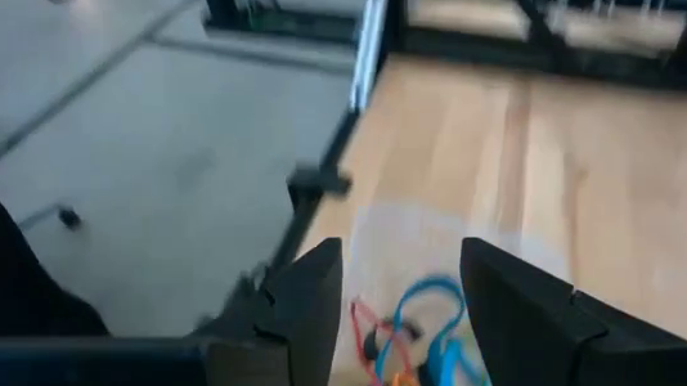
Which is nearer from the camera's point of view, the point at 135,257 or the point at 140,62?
the point at 135,257

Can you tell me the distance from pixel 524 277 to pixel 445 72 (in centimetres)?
48.0

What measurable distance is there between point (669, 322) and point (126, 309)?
1.213 metres

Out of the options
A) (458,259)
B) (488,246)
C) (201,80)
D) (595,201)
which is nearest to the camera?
(488,246)

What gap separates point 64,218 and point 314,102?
3.092 feet

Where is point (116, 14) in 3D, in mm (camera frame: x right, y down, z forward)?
(-1219, -958, 2237)

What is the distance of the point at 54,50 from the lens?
2014 mm

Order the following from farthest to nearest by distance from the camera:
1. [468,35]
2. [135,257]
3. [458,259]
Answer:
[135,257]
[468,35]
[458,259]

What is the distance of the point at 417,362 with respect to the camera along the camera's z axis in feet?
0.960

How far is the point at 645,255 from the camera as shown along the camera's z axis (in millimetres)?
340

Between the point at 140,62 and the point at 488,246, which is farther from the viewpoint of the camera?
the point at 140,62

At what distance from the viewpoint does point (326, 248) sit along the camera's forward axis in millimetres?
96

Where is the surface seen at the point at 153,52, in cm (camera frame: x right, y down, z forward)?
(-90.3, -67.1, 198.7)

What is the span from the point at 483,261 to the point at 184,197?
1421 mm

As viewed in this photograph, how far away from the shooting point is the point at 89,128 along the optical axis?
1.646 meters

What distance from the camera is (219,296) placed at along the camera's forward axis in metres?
1.167

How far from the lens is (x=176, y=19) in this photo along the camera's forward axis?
2.181 metres

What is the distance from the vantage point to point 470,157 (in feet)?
1.390

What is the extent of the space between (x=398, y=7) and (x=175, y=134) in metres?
1.314

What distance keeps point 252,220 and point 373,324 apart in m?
1.047

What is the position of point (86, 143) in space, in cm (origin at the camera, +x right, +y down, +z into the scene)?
(-96.9, -18.8, 159.3)

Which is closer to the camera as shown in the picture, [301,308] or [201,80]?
[301,308]

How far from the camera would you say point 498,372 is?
84mm
